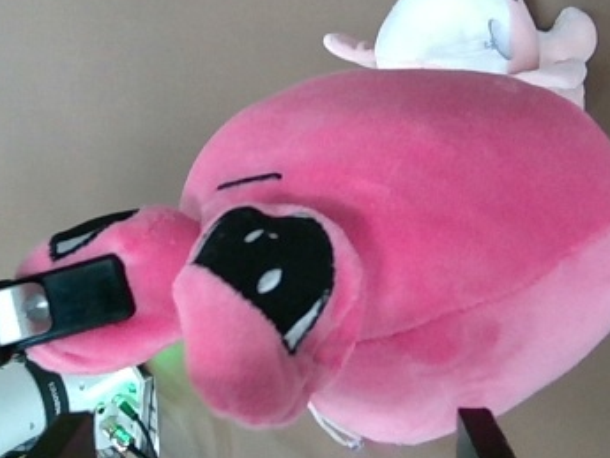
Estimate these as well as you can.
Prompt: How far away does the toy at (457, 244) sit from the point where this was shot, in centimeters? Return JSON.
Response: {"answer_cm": 17.8}

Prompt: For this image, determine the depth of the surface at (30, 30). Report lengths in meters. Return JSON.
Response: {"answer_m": 1.035}

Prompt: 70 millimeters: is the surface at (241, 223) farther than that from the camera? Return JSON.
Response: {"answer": true}

